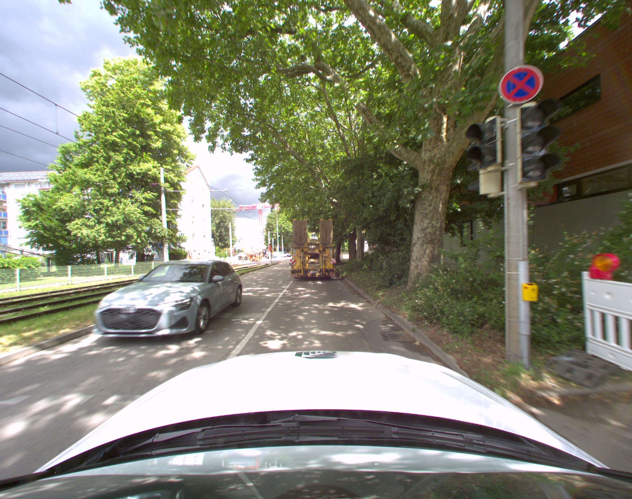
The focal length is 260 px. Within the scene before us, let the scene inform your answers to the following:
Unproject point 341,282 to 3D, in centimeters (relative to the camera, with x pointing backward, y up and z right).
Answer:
(-1364, -174, 136)

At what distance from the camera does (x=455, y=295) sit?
4.70m

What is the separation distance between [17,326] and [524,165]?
9.75m

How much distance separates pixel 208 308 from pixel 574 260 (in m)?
6.05

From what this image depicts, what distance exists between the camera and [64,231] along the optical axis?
19.0 metres

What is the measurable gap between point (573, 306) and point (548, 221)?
9.20 metres

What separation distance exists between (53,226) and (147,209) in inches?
244

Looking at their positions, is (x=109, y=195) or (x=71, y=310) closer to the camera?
(x=71, y=310)

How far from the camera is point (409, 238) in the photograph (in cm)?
779

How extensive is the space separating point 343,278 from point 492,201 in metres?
9.34

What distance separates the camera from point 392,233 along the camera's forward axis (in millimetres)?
8858

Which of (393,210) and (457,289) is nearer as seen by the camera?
(457,289)

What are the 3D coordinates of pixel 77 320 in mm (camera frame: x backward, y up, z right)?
(-5337, -1503, -5072)

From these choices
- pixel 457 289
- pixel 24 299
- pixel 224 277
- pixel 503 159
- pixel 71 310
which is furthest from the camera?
pixel 24 299

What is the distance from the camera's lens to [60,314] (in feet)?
21.7

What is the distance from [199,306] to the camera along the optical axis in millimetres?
5016

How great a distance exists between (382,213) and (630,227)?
7.17 metres

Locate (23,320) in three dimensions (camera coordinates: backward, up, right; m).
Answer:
(-6.42, -1.80, -7.51)

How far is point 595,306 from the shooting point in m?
2.99

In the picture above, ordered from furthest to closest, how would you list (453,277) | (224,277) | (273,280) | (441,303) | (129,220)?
(129,220) > (273,280) > (224,277) > (453,277) > (441,303)

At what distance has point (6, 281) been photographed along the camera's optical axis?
1574 centimetres

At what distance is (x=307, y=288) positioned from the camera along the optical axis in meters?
11.3
